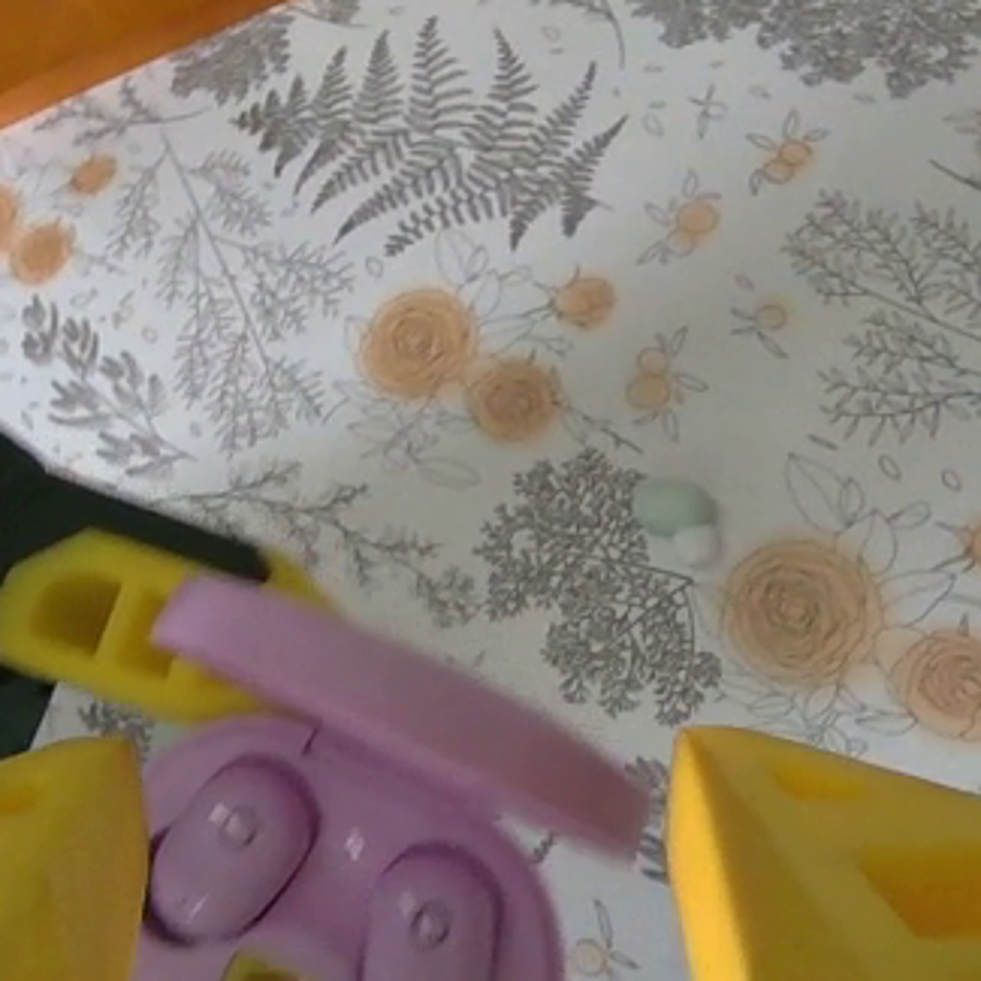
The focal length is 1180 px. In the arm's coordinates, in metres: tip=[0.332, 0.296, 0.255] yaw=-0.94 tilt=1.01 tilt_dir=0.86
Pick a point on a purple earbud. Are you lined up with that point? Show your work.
Purple earbud: pixel (233, 852)
Where the gripper would land if it went straight down: (504, 834)
Offset right in the picture ≈ -0.037 m
Offset up in the picture ≈ 0.002 m
Picture right, in the arm's axes = (cos(yaw), sin(yaw)) = (cos(-0.94), sin(-0.94)) = (0.590, -0.808)
Picture up, in the arm's axes = (-sin(yaw), cos(yaw)) = (0.808, 0.590)
Move = offset right * picture right + offset up * picture up = -0.037 * (0.590, -0.808) + 0.002 * (0.808, 0.590) = (-0.020, 0.031) m
New position = tip + move = (0.332, 0.296) + (-0.020, 0.031) = (0.312, 0.327) m
Distance to move = sqrt((-0.020)^2 + 0.031^2) = 0.037 m
Lined up (within 0.02 m)? 0.037 >= 0.02, so no
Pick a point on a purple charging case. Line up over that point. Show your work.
Purple charging case: pixel (421, 756)
Where the gripper would land if it went straight down: (504, 834)
Offset right in the picture ≈ -0.007 m
Offset up in the picture ≈ 0.008 m
Picture right, in the arm's axes = (cos(yaw), sin(yaw)) = (cos(-0.94), sin(-0.94)) = (0.590, -0.808)
Picture up, in the arm's axes = (-sin(yaw), cos(yaw)) = (0.808, 0.590)
Move = offset right * picture right + offset up * picture up = -0.007 * (0.590, -0.808) + 0.008 * (0.808, 0.590) = (0.002, 0.010) m
New position = tip + move = (0.332, 0.296) + (0.002, 0.010) = (0.334, 0.306) m
Distance to move = sqrt(0.002^2 + 0.010^2) = 0.010 m
Lined up before moving (within 0.02 m)? 0.010 < 0.02, so yes
